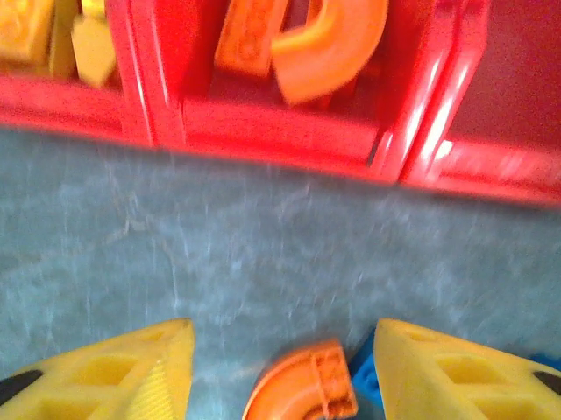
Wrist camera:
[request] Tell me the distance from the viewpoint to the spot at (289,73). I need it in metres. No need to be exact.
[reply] 0.17 meters.
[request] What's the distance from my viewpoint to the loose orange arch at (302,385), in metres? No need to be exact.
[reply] 0.17 meters.
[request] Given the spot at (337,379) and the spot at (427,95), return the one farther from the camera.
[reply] The spot at (337,379).
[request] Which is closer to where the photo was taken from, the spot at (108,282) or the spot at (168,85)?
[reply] The spot at (168,85).
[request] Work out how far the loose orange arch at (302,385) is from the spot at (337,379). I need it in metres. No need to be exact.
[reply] 0.02 meters.
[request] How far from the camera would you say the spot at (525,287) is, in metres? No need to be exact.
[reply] 0.19 meters.
